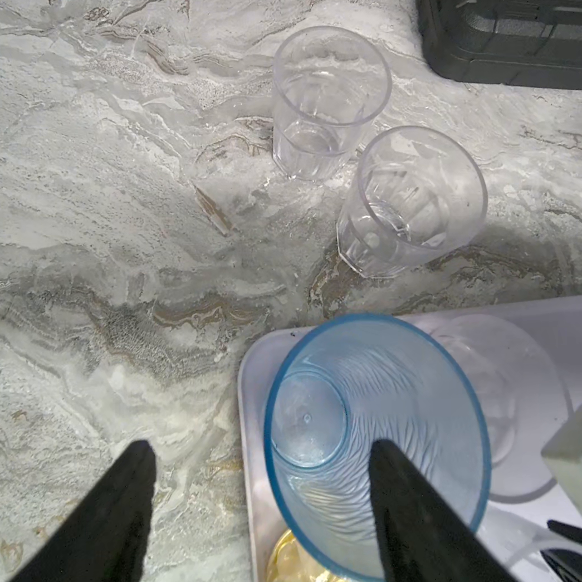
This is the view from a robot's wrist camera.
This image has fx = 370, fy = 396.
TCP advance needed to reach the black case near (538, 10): 0.32 m.
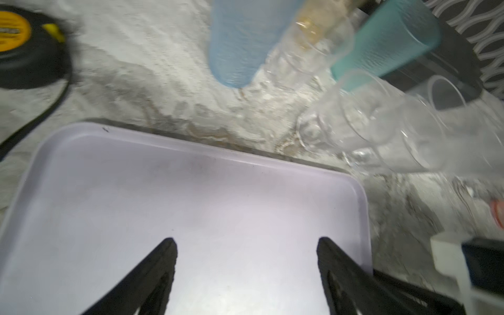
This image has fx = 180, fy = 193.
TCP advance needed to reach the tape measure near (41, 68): 0.11 m.
